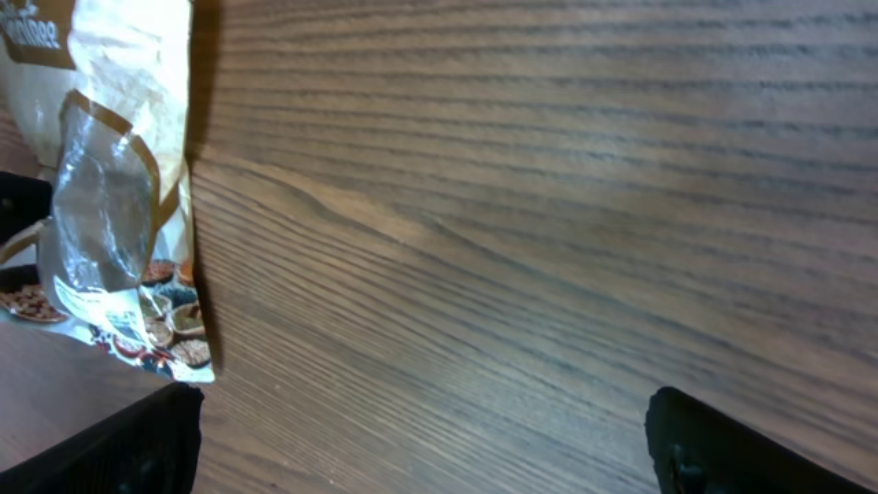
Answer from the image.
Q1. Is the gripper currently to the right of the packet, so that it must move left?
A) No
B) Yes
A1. B)

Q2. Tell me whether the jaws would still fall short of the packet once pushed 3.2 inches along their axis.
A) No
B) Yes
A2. B)

